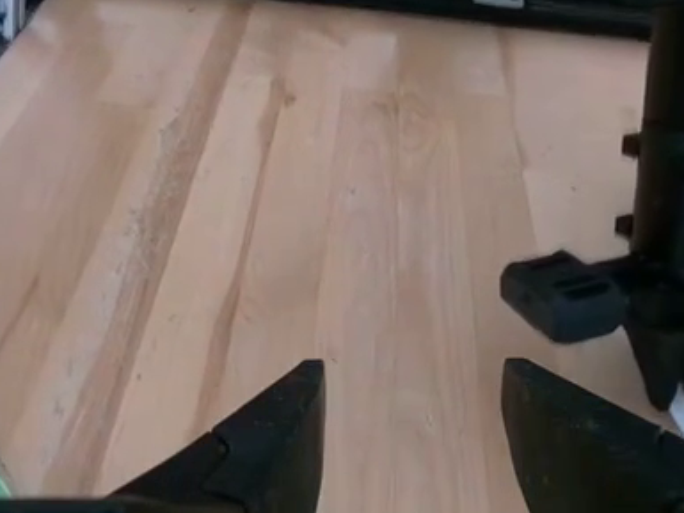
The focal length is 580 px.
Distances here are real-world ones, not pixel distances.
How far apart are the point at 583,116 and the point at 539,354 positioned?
0.805 ft

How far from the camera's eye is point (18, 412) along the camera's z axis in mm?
285

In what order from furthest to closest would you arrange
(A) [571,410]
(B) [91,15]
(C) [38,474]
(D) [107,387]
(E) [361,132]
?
1. (B) [91,15]
2. (E) [361,132]
3. (D) [107,387]
4. (C) [38,474]
5. (A) [571,410]

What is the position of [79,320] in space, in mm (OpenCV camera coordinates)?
(-146, 36, 321)

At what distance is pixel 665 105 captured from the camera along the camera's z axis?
0.774ft

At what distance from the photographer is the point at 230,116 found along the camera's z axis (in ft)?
1.461

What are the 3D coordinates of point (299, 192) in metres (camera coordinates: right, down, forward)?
(-0.029, -0.043, 0.397)

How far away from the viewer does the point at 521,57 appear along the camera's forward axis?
528 mm

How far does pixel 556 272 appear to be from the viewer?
0.262 metres

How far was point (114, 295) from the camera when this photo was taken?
333mm

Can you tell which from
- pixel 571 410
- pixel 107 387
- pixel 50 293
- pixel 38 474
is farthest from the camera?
pixel 50 293

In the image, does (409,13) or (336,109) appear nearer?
(336,109)

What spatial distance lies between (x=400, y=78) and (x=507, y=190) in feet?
0.484

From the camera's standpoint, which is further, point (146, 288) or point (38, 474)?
point (146, 288)

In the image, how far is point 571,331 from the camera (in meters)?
0.242

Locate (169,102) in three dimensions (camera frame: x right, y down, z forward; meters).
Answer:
(-0.132, -0.119, 0.451)

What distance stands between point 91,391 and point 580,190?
1.141ft

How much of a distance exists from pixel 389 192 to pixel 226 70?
187mm

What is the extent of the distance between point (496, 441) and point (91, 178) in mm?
307

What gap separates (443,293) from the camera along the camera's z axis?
1.149ft

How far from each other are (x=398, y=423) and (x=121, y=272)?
18.5 cm

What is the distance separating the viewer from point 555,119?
0.471m

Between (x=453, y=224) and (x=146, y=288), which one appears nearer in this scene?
(x=146, y=288)
